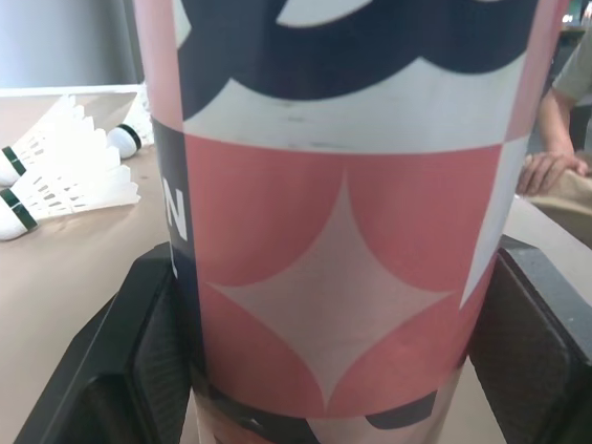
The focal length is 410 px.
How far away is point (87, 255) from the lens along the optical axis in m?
0.20

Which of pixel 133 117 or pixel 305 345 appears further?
pixel 133 117

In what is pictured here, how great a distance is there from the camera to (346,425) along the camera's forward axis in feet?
0.20

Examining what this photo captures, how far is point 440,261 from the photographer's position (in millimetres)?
55

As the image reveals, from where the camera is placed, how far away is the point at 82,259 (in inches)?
7.86

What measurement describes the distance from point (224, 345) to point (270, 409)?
1.2 cm

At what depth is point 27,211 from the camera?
8.97 inches

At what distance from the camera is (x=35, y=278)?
0.605 feet

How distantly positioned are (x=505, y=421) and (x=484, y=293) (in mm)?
22

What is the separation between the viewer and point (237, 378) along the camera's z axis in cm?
6.2

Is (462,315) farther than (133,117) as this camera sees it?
No

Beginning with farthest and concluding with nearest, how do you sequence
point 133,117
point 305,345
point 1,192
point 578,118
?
1. point 578,118
2. point 133,117
3. point 1,192
4. point 305,345

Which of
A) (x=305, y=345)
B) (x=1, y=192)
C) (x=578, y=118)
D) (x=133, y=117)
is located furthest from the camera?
(x=578, y=118)

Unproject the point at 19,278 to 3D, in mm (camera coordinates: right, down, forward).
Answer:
(-127, 26, 184)

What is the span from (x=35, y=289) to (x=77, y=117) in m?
0.18

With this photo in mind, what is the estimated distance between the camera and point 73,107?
317 mm

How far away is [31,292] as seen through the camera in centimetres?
17.4

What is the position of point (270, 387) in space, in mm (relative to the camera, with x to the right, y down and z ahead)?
(-4, 24, 60)

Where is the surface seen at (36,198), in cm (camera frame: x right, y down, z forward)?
(-14.4, -1.3, 22.4)

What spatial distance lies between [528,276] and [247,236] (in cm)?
4.5

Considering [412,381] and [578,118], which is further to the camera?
[578,118]

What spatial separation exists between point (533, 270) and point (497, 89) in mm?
31

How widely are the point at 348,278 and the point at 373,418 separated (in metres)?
0.02
